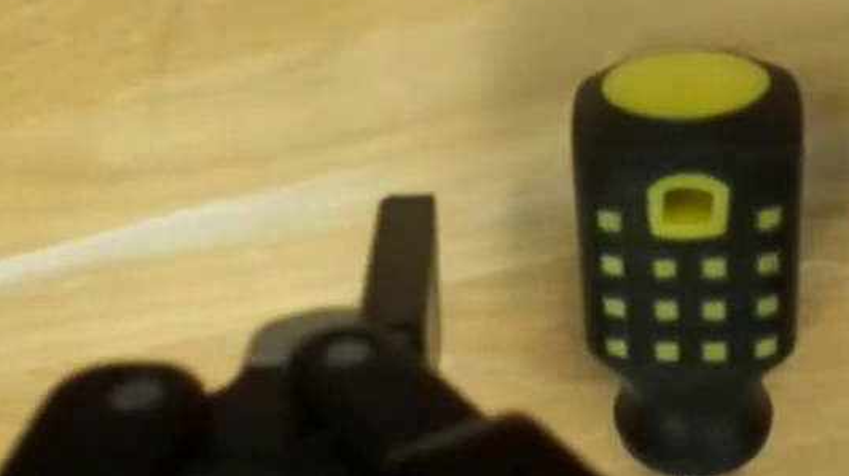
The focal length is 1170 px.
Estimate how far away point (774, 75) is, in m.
0.172
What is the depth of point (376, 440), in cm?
10.0
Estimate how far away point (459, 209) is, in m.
0.200
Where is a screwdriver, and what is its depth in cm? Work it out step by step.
Pixel: (684, 115)
Opposite edges: (582, 284), (797, 284)
Size in the image = 797 - 582 = 215 px
Real size: about 3.1 cm
Distance from the camera = focal length * real size / size in the image = 1170 * 3.1 / 215 = 16.9 cm
